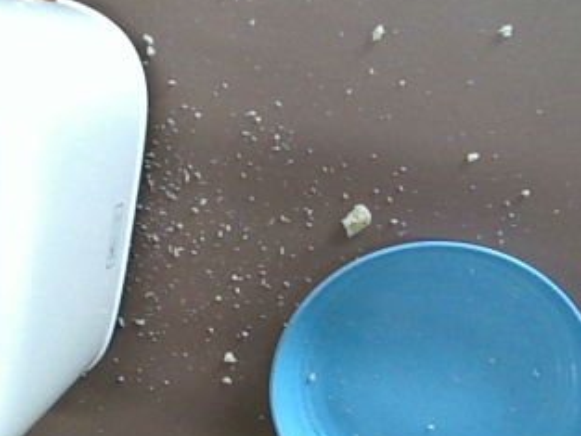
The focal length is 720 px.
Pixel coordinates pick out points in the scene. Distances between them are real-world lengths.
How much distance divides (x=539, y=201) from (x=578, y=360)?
0.096 metres

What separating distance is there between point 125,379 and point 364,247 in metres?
0.182

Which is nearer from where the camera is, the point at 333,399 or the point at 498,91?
the point at 498,91

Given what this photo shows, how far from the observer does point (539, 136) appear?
40.6cm

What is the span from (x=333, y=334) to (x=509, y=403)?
0.118m

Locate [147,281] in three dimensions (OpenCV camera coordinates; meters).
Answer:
(-0.090, 0.040, 0.450)

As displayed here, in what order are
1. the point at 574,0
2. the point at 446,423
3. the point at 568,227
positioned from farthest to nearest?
the point at 446,423 > the point at 568,227 > the point at 574,0

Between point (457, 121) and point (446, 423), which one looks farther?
point (446, 423)

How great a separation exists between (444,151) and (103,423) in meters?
0.286

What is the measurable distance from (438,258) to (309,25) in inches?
5.84

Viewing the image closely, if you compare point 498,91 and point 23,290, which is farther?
point 498,91

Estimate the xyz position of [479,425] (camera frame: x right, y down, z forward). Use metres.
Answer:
(0.119, 0.131, 0.441)

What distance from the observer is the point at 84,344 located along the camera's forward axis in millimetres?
398

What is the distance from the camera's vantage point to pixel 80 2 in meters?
0.417

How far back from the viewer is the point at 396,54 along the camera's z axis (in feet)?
1.328

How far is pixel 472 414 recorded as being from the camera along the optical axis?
1.444 ft

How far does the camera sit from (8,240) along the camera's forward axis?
0.942 feet

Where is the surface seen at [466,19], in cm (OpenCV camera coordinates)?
(9.5, -10.6, 39.7)

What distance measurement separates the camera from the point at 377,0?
40.0cm

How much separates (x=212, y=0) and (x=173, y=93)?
55 mm

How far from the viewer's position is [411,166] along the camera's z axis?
41.7cm

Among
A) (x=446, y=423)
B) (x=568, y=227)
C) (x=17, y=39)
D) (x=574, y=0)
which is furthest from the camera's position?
(x=446, y=423)

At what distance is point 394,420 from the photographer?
1.470ft
